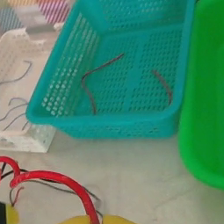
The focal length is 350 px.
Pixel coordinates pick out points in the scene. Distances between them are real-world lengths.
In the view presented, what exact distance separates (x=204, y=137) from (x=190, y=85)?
75mm

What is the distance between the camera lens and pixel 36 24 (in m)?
0.920

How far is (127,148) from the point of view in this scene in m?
0.587

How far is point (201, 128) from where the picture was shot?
1.597ft

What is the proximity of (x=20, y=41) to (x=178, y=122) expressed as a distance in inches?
18.14

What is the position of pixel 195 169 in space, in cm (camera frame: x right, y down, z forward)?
(9.9, 6.8, 41.8)

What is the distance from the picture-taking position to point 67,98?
25.82 inches

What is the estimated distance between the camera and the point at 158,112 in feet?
1.546

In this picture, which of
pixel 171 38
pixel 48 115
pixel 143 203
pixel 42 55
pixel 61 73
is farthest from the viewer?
pixel 42 55

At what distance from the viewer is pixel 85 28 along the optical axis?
0.744m

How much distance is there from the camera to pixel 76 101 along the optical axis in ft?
2.215

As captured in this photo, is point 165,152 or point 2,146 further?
point 2,146

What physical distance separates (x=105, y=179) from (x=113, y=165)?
0.027 m

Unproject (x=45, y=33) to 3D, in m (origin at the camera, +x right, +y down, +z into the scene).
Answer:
(-0.154, -0.179, 0.780)

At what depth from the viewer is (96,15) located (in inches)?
29.94

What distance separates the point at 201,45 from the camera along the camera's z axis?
570 mm

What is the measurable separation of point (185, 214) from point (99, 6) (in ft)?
1.554

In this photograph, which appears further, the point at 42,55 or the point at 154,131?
the point at 42,55

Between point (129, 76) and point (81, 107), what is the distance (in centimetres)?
11.4

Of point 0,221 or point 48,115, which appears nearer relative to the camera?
point 0,221

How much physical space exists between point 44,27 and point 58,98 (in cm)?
21.9

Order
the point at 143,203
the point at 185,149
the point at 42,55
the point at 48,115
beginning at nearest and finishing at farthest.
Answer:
1. the point at 185,149
2. the point at 143,203
3. the point at 48,115
4. the point at 42,55

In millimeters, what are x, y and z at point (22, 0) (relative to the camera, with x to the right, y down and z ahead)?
(-230, -286, 865)
